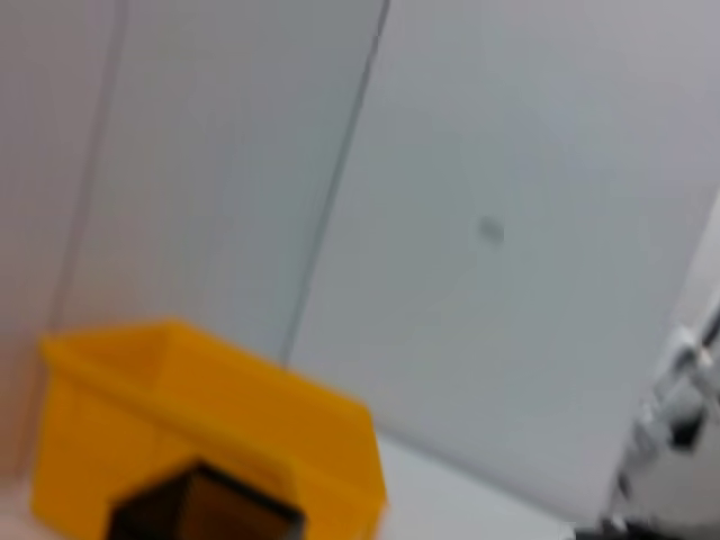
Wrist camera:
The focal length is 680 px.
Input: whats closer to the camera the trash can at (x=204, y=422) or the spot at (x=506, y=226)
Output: the trash can at (x=204, y=422)
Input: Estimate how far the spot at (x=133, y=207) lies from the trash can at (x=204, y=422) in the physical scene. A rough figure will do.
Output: roughly 188mm
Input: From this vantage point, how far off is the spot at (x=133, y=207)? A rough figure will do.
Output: roughly 509mm
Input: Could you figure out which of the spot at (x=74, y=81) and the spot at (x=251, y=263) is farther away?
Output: the spot at (x=251, y=263)
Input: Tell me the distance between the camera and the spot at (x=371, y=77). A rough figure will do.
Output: roughly 803mm
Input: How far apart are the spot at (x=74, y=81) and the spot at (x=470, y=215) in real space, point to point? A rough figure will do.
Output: roughly 469mm
